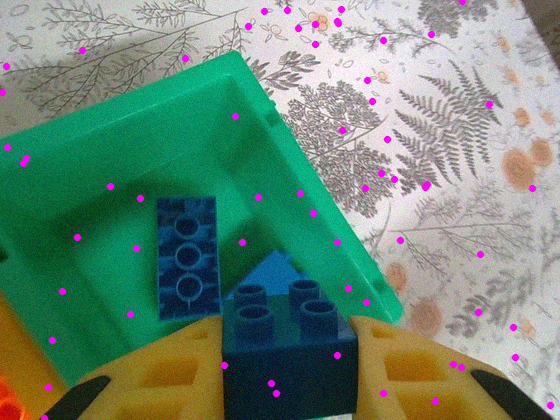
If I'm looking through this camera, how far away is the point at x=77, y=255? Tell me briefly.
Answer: The depth is 180 millimeters.
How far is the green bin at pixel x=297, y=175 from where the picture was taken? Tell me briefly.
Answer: About 150 millimeters.
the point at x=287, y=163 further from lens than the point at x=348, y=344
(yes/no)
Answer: Yes.
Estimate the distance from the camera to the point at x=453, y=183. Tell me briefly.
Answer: It's about 285 millimeters away.
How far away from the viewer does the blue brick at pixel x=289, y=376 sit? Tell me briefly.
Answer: Roughly 74 millimeters.
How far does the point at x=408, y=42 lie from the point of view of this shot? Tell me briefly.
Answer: Its depth is about 297 millimeters.
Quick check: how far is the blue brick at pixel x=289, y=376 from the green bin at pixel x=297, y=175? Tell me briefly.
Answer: roughly 92 millimeters
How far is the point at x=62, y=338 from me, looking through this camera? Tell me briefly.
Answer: Its depth is about 109 millimeters.
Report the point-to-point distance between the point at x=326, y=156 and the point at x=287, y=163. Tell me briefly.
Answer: About 104 millimeters.
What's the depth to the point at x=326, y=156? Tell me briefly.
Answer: About 248 millimeters from the camera.
